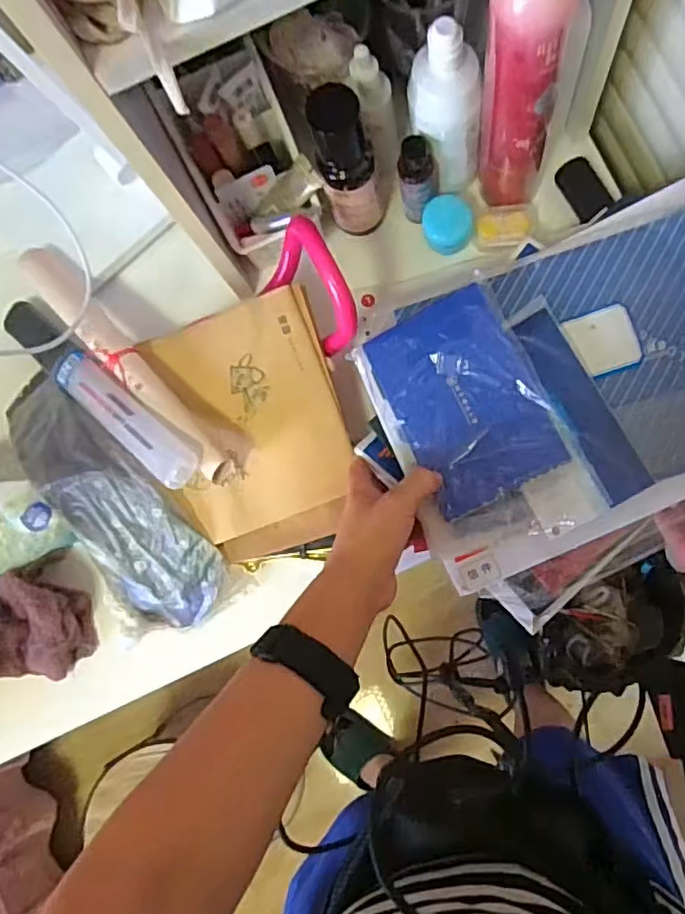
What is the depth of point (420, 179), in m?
0.554
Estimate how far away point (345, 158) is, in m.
0.521
